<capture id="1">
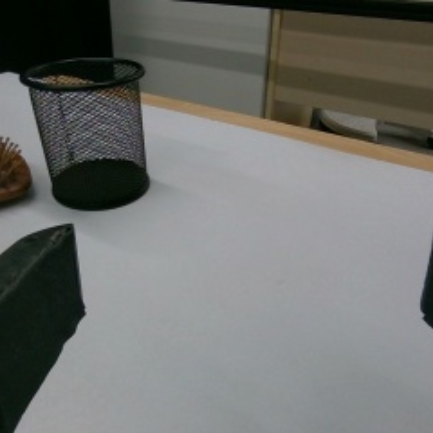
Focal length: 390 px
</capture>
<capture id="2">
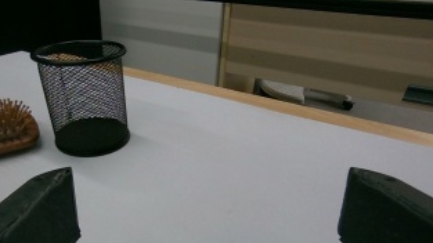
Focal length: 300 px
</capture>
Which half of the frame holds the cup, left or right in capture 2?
left
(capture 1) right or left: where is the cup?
left
